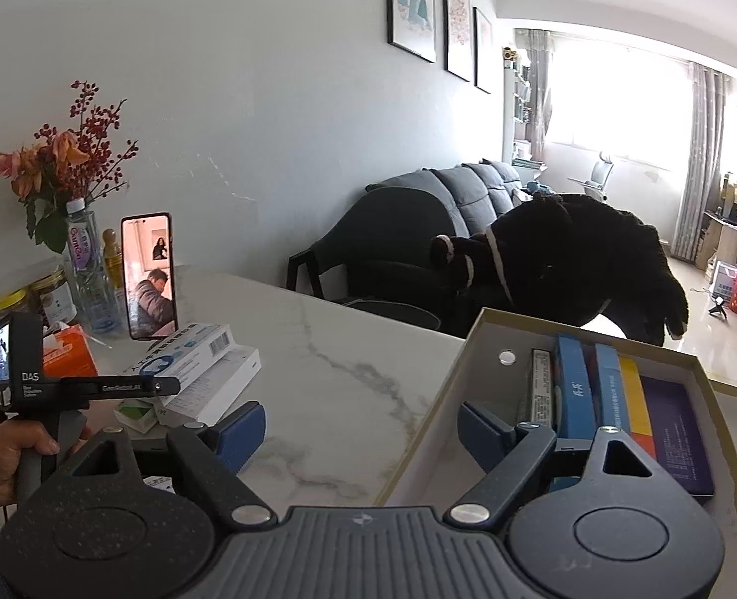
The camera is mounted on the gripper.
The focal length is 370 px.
[request] I'd like the distance from the camera to the surface at column 419, row 229. (Unit: mm)
[reply] About 1178 millimeters.
[request] Estimate the distance from the camera to the surface at column 106, row 235. (Unit: mm)
[reply] About 600 millimeters.
[request] What distance is the surface at column 315, row 52 from the camera at? (Unit: mm)
[reply] About 1008 millimeters.
[request] Does the surface at column 555, row 92 sit beyond the 5000 millimeters mark from the camera?
[reply] No.
[request] distance camera the surface at column 577, row 342
(Unit: mm)
[reply] About 310 millimeters.
[request] How far from the camera would you say the surface at column 299, row 101 is? (Unit: mm)
[reply] About 1018 millimeters.
[request] The surface at column 130, row 410 — depth? (Unit: mm)
[reply] About 338 millimeters.
